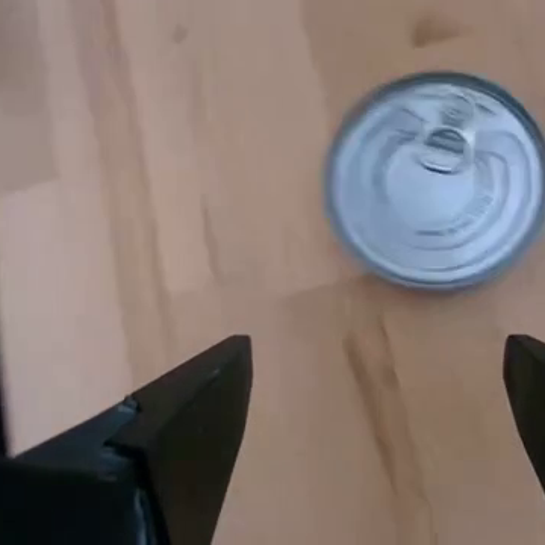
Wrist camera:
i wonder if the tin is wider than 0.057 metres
yes
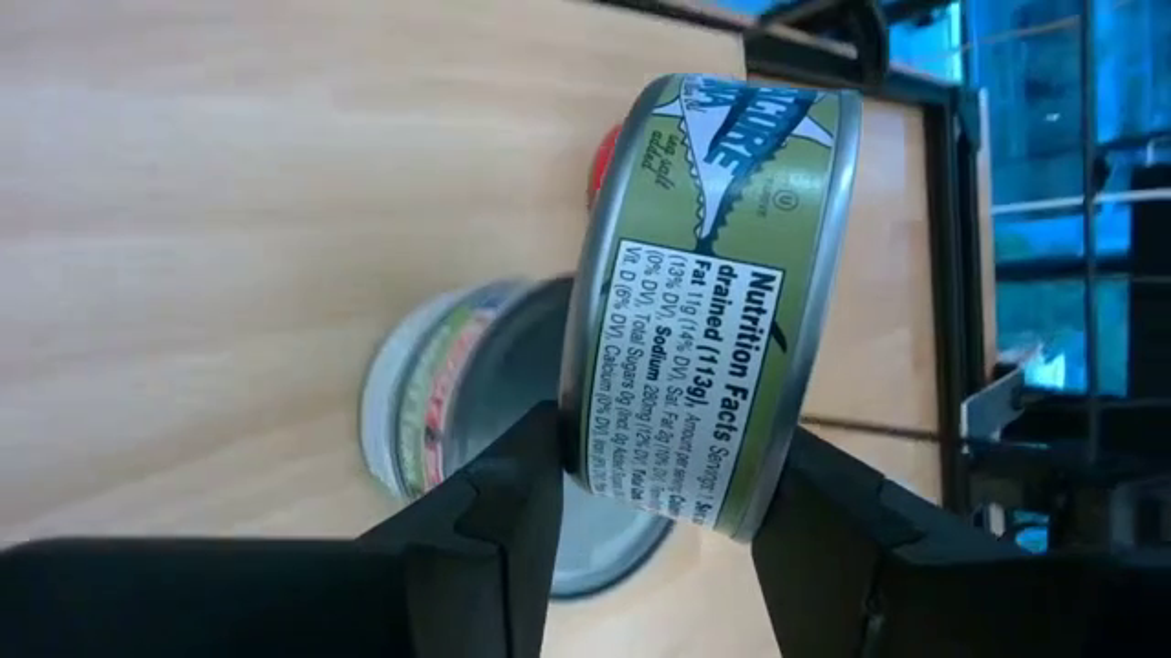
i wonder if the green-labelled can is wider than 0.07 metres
no
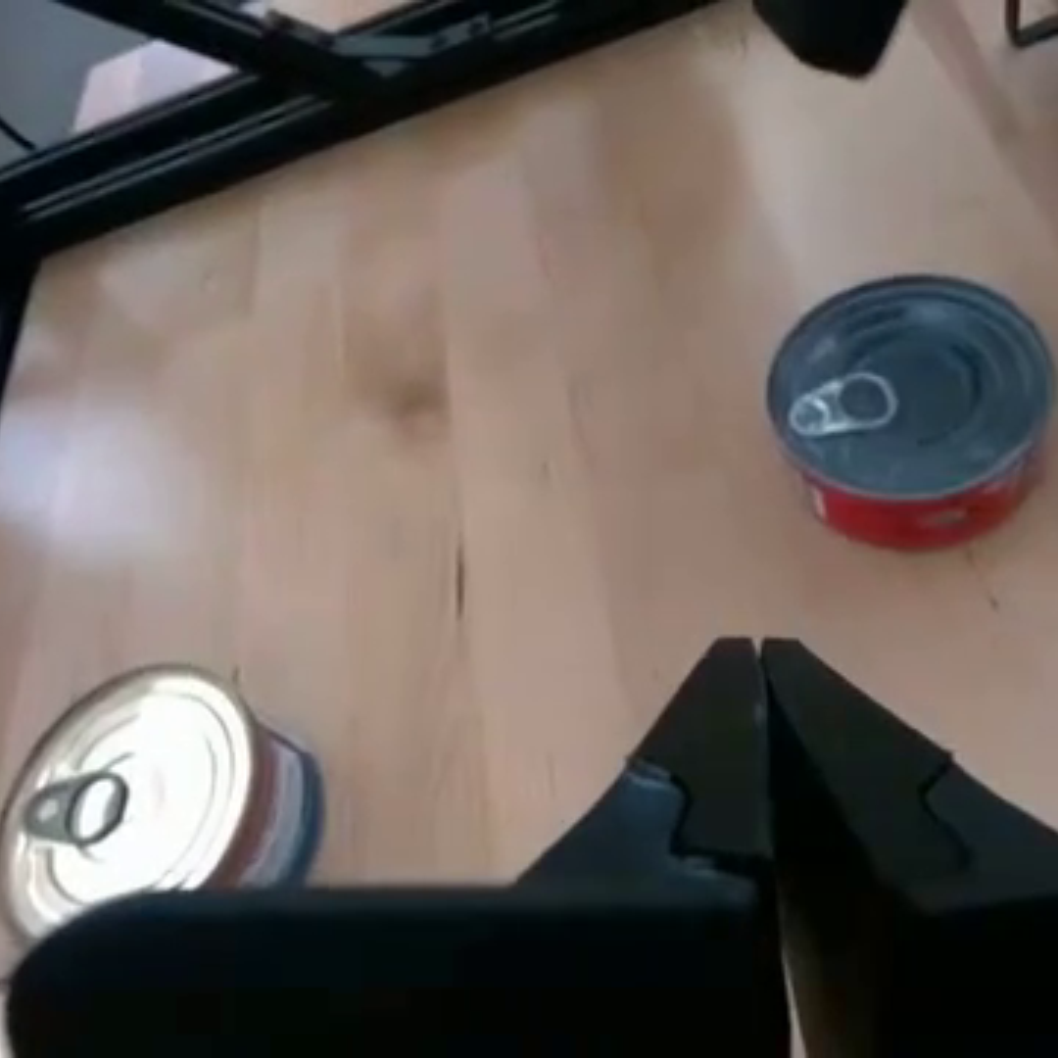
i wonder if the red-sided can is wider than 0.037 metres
yes
